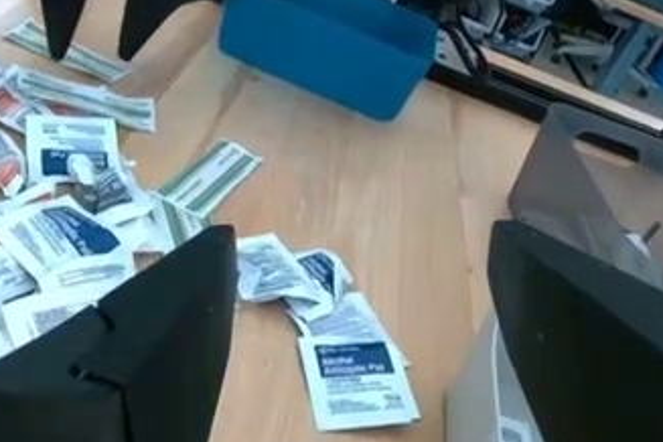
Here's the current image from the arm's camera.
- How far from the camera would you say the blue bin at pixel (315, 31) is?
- Around 0.543m
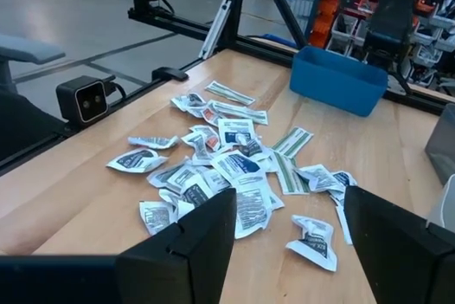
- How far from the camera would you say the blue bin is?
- Around 0.528m
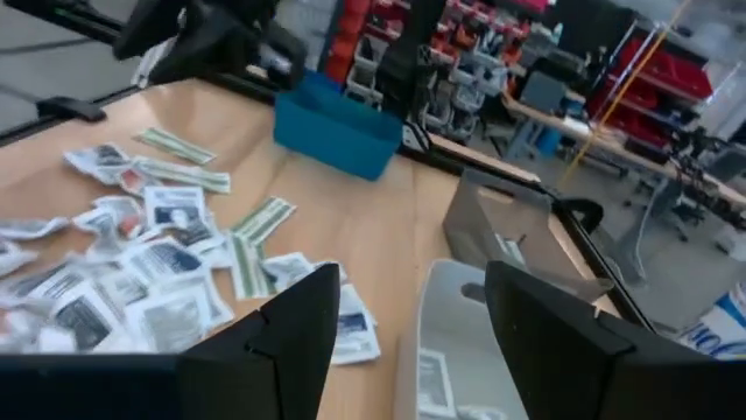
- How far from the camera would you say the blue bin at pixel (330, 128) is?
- Around 0.526m
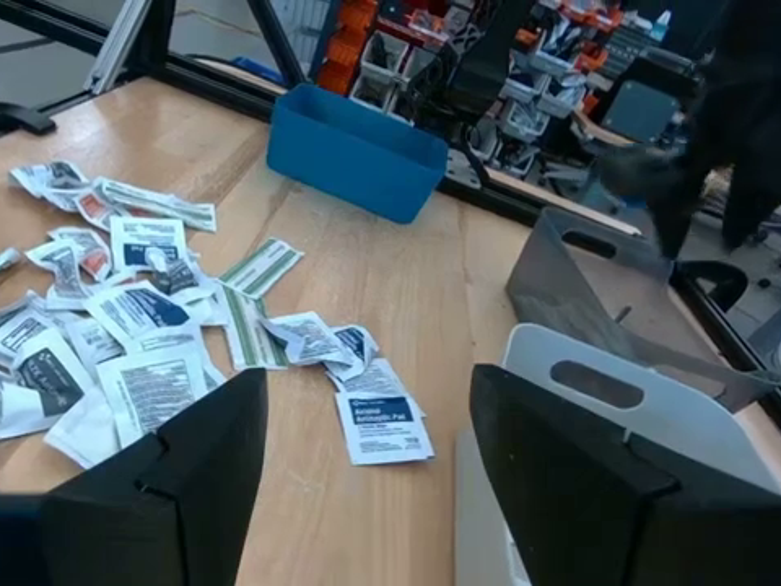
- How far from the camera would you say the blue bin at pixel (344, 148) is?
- Around 0.523m
